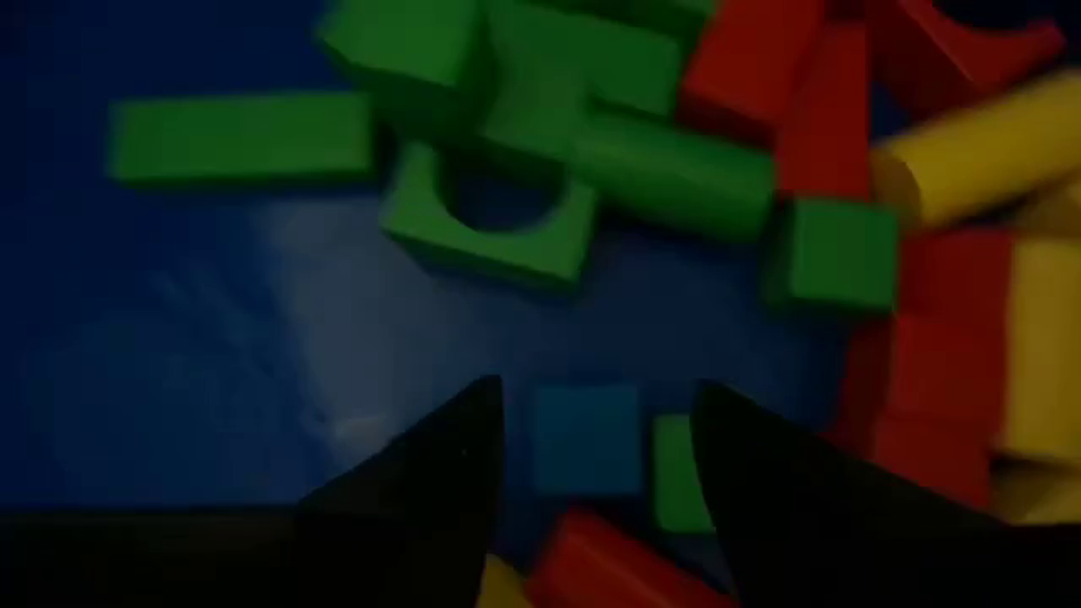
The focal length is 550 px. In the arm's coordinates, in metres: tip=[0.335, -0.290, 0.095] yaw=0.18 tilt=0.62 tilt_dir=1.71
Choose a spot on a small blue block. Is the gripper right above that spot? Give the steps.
Small blue block: pixel (588, 434)
Going straight down, the gripper lands at: (580, 414)
Gap right in the image ≈ 0.002 m
Gap up in the image ≈ -0.005 m
Image right, in the arm's axes = (cos(yaw), sin(yaw)) = (cos(0.18), sin(0.18)) = (0.984, 0.179)
Image up, in the arm's axes = (-sin(yaw), cos(yaw)) = (-0.179, 0.984)
Move = gap right · image right + gap up · image up = 0.002 · (0.984, 0.179) + (-0.005) · (-0.179, 0.984) = (0.003, -0.005) m
Target = tip + move = (0.335, -0.290) + (0.003, -0.005) = (0.338, -0.295) m
Length of the move = √(0.003² + (-0.005)²) = 0.006 m
Lined up (within 0.02 m)? 0.006 < 0.02, so yes
